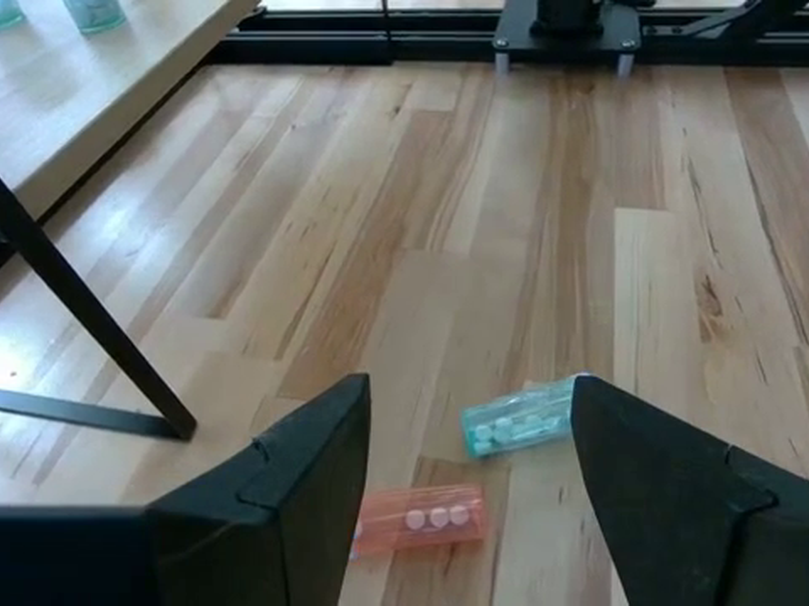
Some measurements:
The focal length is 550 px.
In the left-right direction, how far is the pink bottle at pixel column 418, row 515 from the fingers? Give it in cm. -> It comes to 1.6 centimeters to the left.
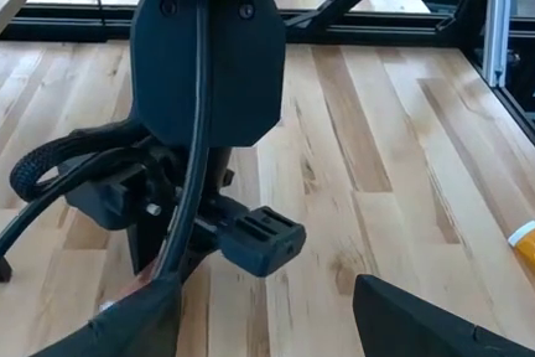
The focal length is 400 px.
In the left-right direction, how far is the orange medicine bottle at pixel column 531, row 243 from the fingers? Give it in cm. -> It comes to 23.5 centimeters to the right.
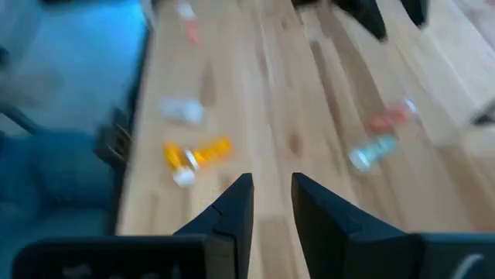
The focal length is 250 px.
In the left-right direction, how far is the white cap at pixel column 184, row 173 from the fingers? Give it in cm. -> It comes to 10.7 centimeters to the left.
